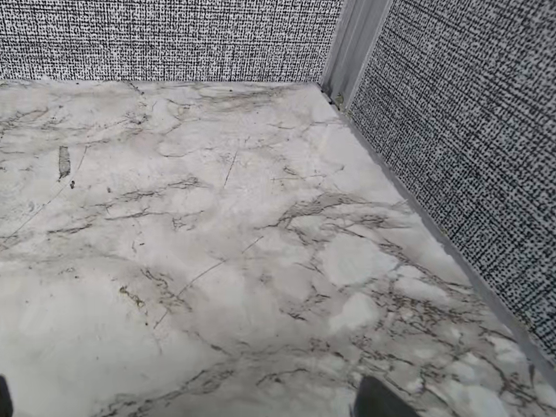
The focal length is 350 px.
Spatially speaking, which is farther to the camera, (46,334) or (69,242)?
(69,242)

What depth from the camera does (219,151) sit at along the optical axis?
1.065 feet

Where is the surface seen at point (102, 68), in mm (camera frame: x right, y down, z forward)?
(-219, -166, 394)

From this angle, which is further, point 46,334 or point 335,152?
point 335,152

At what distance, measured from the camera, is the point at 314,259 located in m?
0.263

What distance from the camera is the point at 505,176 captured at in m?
0.345

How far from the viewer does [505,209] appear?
13.64 inches

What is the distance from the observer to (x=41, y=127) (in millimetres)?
285

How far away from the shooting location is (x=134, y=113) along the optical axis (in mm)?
335

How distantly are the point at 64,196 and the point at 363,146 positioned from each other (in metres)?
0.291

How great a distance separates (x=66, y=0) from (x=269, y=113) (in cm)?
26.0

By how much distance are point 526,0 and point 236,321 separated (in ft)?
1.051

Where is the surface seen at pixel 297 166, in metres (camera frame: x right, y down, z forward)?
(0.014, -0.037, 0.337)

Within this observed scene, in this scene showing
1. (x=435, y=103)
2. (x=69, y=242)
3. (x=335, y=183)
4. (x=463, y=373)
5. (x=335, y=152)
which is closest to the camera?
(x=69, y=242)

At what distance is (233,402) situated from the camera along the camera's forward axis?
0.593 feet

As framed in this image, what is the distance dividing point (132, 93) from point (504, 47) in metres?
0.340

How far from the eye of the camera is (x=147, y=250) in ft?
0.745

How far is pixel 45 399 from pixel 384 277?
0.726 ft

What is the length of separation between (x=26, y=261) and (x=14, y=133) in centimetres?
14.8

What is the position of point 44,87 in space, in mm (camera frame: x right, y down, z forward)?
(-253, -125, 329)

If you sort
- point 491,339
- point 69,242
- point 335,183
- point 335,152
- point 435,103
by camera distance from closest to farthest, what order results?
point 69,242, point 491,339, point 335,183, point 335,152, point 435,103

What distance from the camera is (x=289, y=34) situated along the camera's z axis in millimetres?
462

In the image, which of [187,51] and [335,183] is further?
[187,51]
